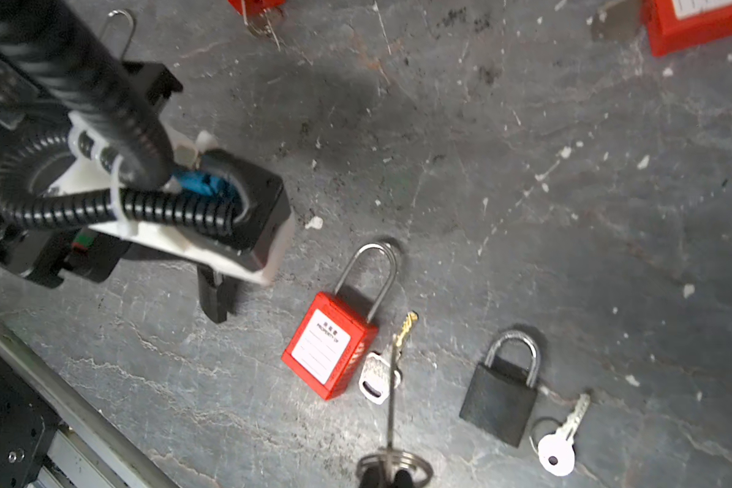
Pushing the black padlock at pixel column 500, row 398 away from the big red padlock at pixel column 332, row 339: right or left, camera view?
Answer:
right
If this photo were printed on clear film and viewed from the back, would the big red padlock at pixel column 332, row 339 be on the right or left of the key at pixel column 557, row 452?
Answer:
right
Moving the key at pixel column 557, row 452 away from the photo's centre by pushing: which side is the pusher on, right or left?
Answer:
left
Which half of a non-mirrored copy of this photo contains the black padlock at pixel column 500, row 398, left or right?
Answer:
right
